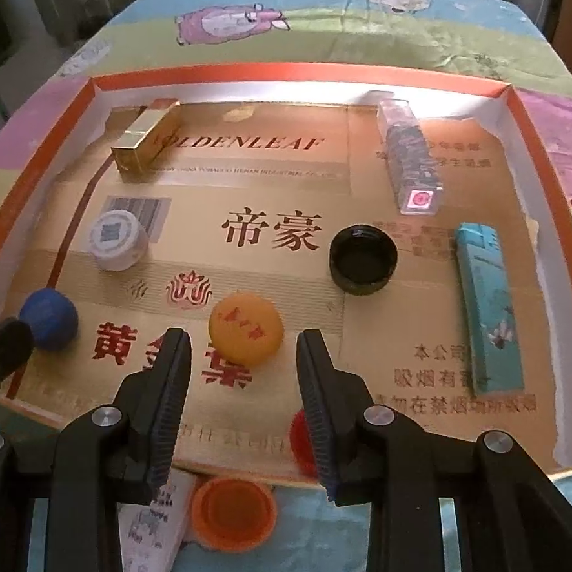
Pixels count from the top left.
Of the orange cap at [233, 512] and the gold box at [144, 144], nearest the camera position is the orange cap.
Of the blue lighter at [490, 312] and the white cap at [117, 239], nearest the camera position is the blue lighter.
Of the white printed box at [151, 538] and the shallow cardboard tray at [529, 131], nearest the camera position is the white printed box.
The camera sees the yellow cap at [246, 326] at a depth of 6.1 inches.
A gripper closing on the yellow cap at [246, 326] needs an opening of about 1.2 inches.
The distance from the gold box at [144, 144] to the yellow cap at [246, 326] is 5.1 inches.
